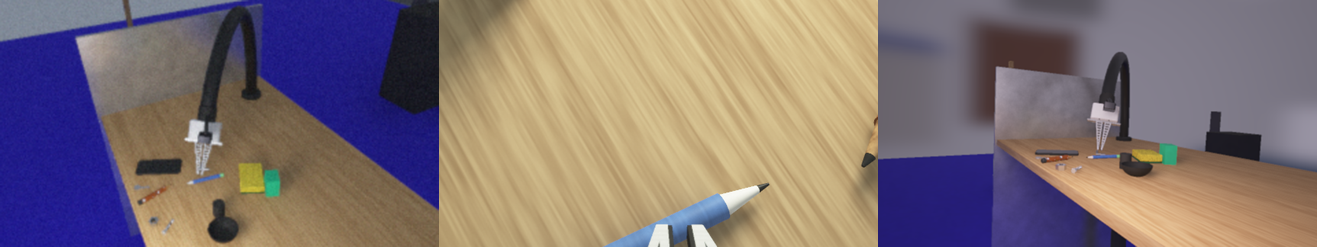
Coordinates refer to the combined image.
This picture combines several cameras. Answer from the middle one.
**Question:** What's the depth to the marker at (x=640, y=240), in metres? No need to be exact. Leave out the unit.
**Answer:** 0.15

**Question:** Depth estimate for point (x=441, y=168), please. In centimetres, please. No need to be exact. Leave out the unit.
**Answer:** 15

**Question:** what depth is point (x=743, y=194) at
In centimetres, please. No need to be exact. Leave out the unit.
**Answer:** 16

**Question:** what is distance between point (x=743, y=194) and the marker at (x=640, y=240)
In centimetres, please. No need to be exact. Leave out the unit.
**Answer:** 5

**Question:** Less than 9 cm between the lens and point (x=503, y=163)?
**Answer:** No.

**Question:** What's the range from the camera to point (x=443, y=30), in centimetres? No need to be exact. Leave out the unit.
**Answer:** 17

